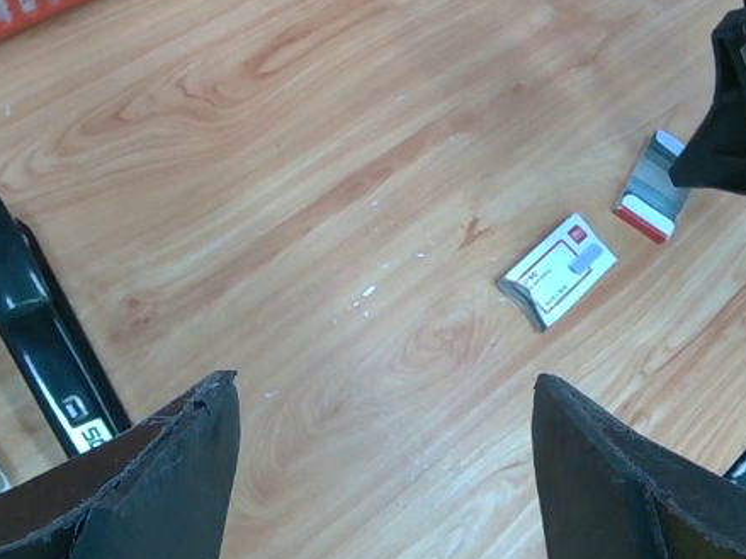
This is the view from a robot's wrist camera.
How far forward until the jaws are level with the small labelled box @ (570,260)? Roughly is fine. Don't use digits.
Two hundred eleven millimetres.

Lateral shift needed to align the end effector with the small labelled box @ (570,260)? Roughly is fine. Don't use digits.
Right by one hundred six millimetres.

